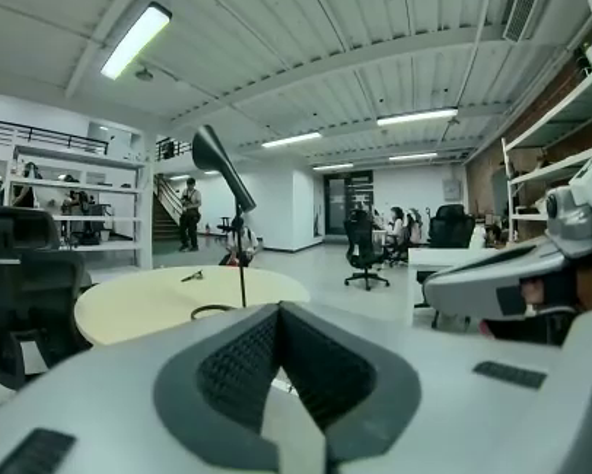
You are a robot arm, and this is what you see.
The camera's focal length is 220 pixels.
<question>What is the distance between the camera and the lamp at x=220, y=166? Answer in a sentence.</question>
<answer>Relative to the camera, the lamp at x=220, y=166 sits at a depth of 0.65 metres.</answer>
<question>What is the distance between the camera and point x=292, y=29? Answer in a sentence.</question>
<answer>Relative to the camera, point x=292, y=29 sits at a depth of 1.60 metres.</answer>
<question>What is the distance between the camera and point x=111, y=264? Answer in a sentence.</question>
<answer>Relative to the camera, point x=111, y=264 sits at a depth of 3.23 metres.</answer>
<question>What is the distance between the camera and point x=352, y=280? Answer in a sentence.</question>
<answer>Relative to the camera, point x=352, y=280 sits at a depth of 3.74 metres.</answer>
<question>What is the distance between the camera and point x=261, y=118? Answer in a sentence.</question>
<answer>Relative to the camera, point x=261, y=118 sits at a depth of 3.78 metres.</answer>
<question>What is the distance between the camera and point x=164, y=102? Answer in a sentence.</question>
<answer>Relative to the camera, point x=164, y=102 sits at a depth of 2.82 metres.</answer>
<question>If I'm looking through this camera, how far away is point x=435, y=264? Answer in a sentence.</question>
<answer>The camera sees point x=435, y=264 at a depth of 1.46 metres.</answer>
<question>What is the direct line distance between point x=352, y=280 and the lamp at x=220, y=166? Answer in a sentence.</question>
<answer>A string stretched from point x=352, y=280 to the lamp at x=220, y=166 would measure 3.45 metres.</answer>
